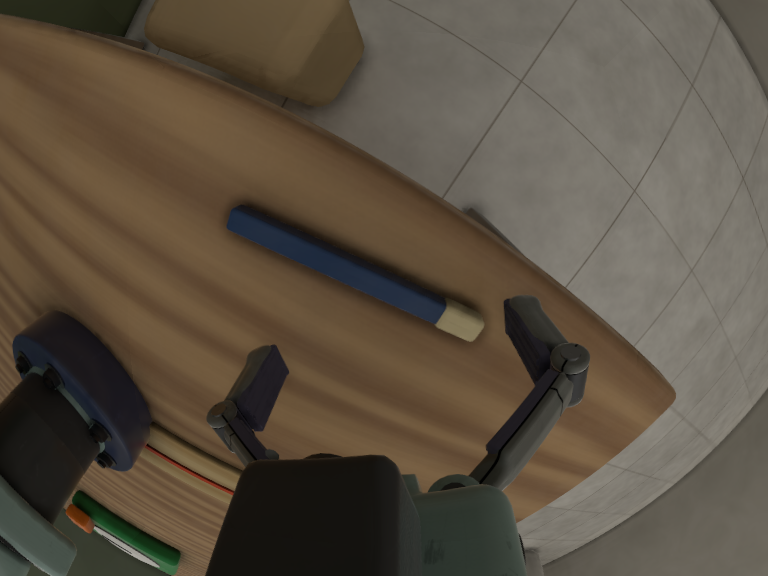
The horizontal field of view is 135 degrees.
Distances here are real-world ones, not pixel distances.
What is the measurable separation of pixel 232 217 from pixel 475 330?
13.3cm

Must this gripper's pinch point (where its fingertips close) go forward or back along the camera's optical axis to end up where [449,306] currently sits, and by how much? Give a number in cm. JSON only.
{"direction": "forward", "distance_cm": 3.1}

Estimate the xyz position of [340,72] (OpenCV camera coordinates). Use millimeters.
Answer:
(-93, -461, 591)

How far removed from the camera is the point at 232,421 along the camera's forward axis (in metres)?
0.09

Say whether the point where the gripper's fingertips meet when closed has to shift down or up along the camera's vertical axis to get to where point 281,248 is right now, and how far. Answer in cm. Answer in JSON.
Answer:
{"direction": "up", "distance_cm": 3.9}

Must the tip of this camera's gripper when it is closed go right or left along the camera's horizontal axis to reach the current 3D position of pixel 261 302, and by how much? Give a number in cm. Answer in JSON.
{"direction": "left", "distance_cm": 7.1}

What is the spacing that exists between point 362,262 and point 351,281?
0.01 m

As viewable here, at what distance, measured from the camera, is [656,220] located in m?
0.82

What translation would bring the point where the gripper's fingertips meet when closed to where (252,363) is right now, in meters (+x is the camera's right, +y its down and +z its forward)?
(-0.053, 0.010, -0.009)

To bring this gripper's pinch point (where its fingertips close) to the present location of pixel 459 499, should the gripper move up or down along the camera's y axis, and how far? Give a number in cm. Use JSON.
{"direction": "down", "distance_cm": 1.6}

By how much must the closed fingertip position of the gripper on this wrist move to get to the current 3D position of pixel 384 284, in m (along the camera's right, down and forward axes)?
(-0.002, -0.022, 0.026)

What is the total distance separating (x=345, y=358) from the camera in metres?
0.19

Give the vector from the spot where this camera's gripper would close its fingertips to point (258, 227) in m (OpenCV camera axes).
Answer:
(-0.061, -0.048, 0.016)

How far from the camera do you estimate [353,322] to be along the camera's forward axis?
7.01 inches

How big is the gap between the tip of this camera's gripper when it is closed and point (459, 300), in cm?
5.8

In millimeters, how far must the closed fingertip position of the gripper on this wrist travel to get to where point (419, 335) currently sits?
56

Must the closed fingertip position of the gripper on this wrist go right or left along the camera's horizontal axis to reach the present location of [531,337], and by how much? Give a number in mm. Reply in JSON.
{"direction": "right", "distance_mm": 44}

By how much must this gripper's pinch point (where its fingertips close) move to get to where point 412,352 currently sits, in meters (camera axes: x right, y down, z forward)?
(0.015, 0.017, 0.057)

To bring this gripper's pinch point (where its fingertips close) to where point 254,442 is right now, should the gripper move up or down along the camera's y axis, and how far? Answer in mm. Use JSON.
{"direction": "down", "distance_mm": 24}
